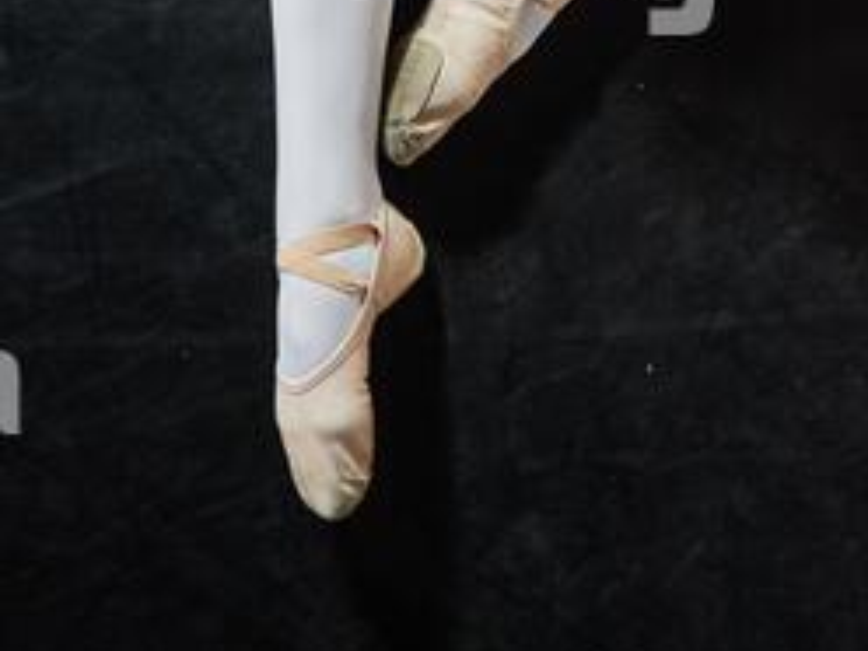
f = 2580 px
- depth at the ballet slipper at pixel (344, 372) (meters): 1.77
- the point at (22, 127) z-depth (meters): 1.86
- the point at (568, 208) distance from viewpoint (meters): 1.85
